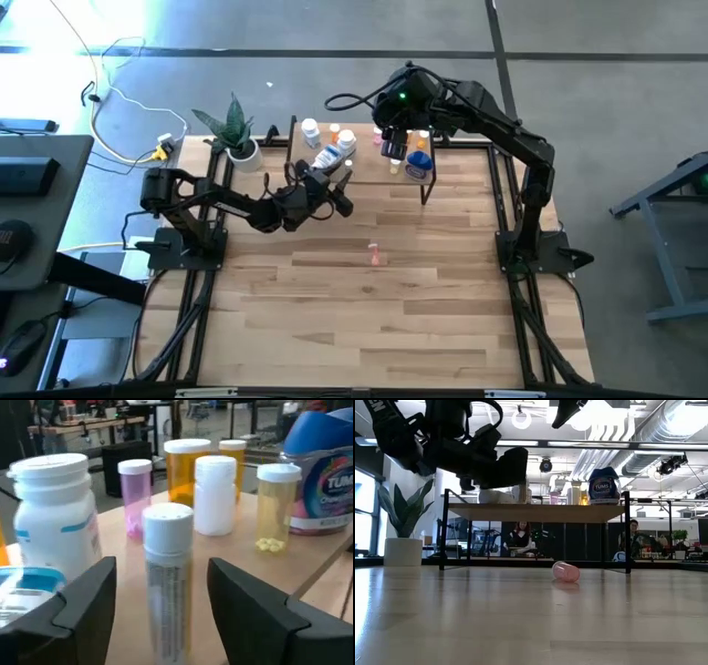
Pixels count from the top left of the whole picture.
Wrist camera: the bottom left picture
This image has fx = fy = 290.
The gripper tips — how far from the big white bottle seen at (57, 518)? No need to be exact.

6 cm

how much further does the gripper need to advance to be level with the pink vial seen at (134, 496)
No need to be exact.

14 cm

The pink vial seen at (134, 496) sits on which side of the fingers, left or right?

left

